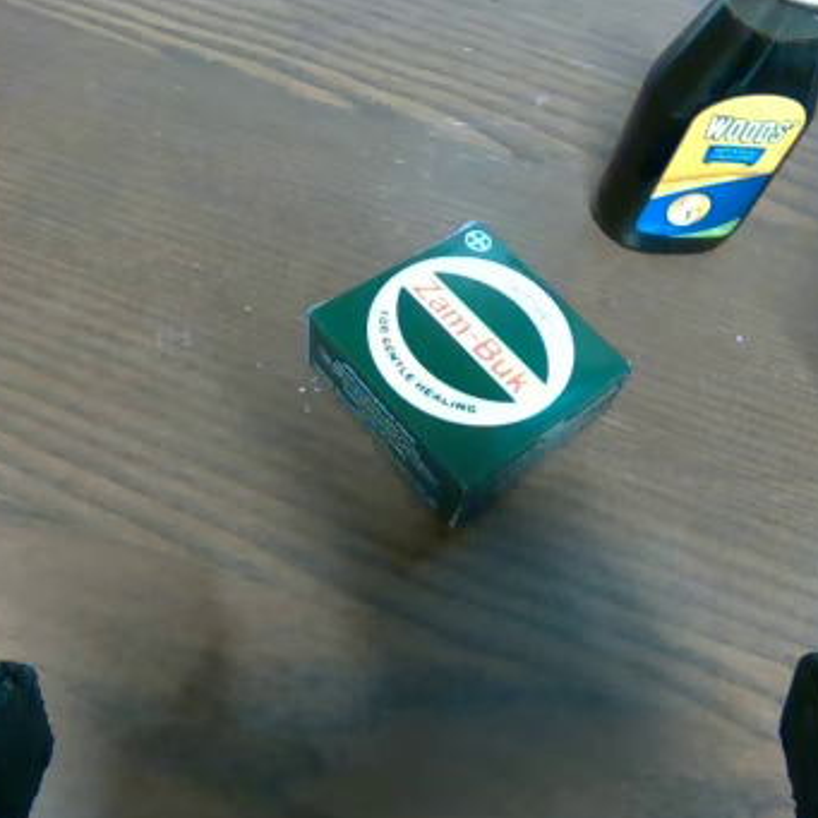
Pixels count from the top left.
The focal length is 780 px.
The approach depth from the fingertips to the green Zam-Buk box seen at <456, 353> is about 12 centimeters.
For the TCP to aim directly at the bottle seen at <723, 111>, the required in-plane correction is 9 centimeters right and 5 centimeters up.
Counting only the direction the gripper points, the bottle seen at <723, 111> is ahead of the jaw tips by 17 centimeters.
